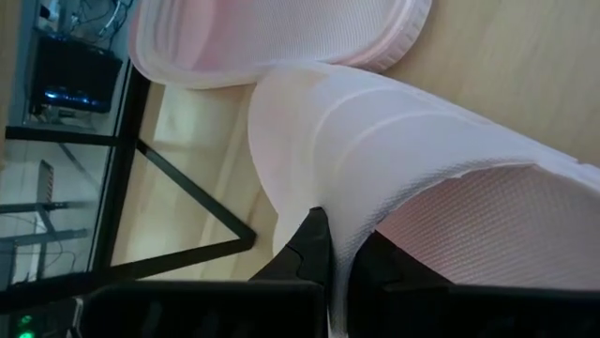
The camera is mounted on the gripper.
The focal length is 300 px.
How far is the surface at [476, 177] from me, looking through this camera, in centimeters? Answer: Maybe 11.2 cm.
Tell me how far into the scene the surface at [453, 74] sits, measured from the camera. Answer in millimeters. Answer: It's roughly 134 mm from the lens.
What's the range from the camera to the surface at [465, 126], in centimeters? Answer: I'd estimate 10.0 cm.
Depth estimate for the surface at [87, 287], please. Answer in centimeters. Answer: 12.9 cm or so.
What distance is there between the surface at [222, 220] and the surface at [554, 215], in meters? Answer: approx 0.191 m
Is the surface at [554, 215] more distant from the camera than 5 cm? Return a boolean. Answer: true
